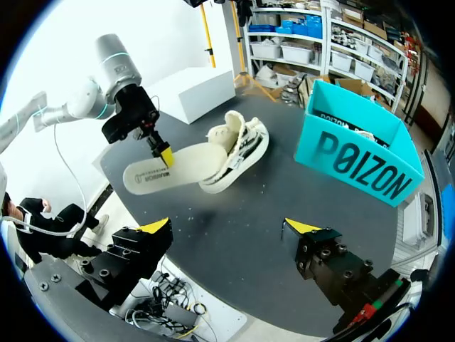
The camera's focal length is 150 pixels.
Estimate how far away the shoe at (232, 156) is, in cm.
37.5
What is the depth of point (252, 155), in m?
0.386
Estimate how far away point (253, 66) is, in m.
2.147
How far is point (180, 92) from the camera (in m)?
0.476
